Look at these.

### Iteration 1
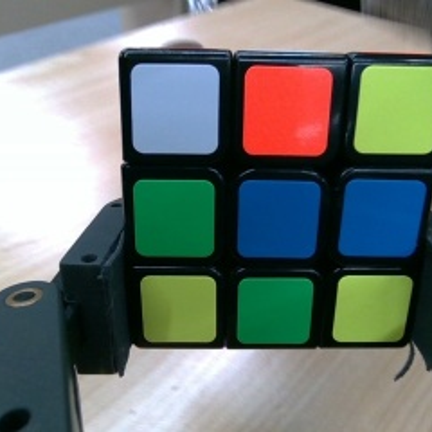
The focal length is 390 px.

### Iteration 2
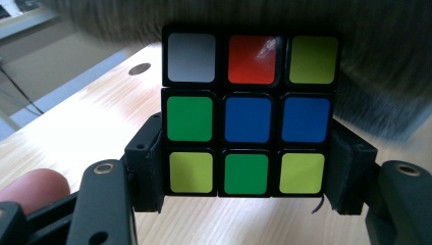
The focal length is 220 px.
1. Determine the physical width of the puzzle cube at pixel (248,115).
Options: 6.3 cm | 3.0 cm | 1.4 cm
6.3 cm
